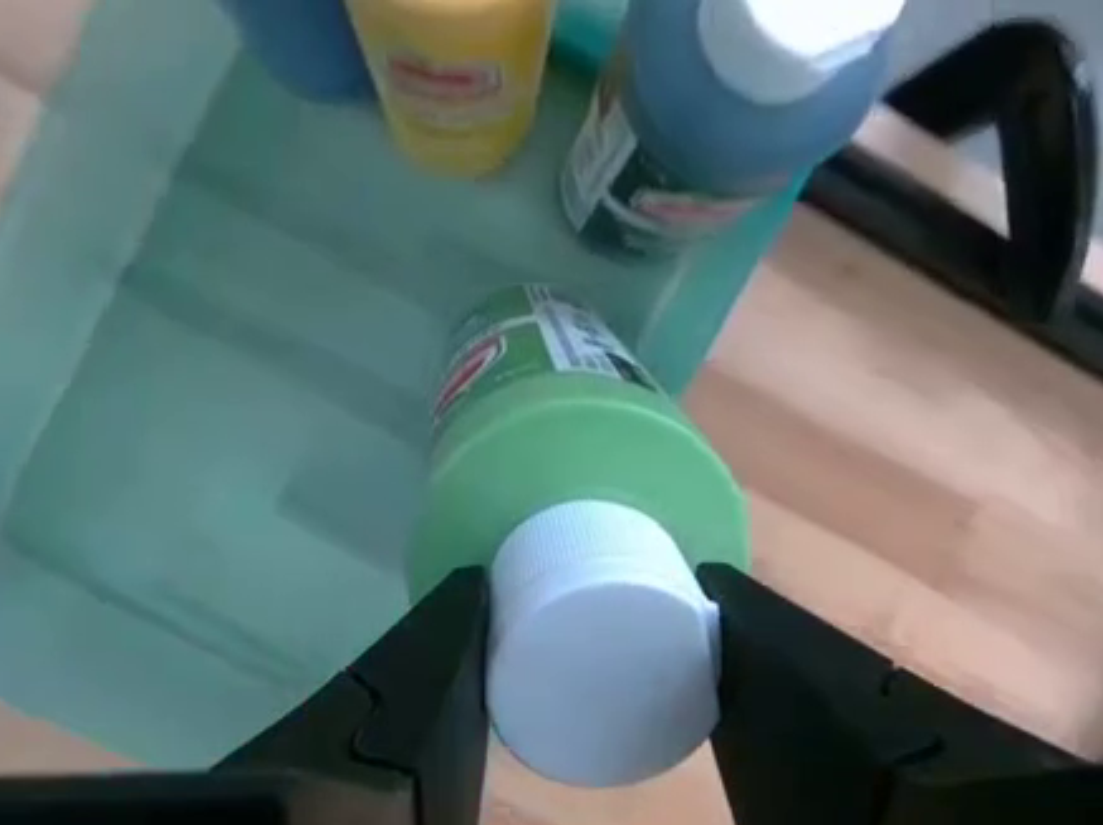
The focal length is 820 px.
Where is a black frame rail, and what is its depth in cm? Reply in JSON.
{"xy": [1005, 84], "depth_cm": 26.2}
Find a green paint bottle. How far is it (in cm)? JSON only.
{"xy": [586, 500], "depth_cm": 10.2}
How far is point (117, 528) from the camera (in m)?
0.282
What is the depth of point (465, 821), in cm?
8.1
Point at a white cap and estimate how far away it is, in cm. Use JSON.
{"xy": [601, 647], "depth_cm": 8.4}
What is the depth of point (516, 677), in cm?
8.4
